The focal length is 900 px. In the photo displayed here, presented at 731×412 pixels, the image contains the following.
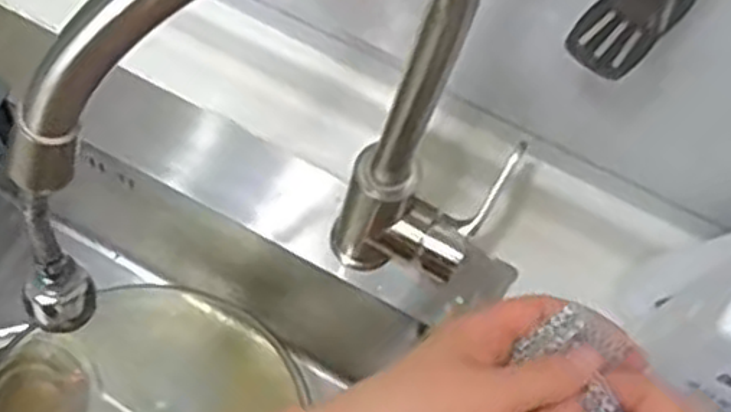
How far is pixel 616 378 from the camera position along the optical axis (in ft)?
1.32

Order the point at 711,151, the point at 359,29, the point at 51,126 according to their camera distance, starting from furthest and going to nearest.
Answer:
the point at 359,29, the point at 711,151, the point at 51,126

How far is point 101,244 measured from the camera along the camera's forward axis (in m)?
0.85

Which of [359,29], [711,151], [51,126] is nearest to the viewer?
[51,126]

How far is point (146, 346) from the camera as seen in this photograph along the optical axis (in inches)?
31.90

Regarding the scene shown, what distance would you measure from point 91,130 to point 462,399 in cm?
69.3

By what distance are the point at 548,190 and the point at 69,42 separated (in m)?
0.44

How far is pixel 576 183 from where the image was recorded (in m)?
0.69

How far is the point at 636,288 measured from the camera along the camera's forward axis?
0.68 m

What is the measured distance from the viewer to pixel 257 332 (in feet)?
2.68

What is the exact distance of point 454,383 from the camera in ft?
1.24

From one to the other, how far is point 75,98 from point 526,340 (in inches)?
8.52

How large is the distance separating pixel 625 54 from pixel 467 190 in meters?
0.22

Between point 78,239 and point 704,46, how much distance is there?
555 millimetres

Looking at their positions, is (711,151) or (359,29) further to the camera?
(359,29)

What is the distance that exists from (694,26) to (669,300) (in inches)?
7.37

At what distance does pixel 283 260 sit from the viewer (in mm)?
792

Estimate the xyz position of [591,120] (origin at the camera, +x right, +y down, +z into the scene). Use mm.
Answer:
(150, -56, 648)

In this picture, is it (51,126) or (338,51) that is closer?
(51,126)

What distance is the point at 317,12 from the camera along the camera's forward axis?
725 mm

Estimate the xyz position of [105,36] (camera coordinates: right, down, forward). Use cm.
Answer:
(-9.5, -6.2, 32.7)

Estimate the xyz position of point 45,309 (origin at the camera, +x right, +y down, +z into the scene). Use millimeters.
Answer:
(-179, 57, 485)
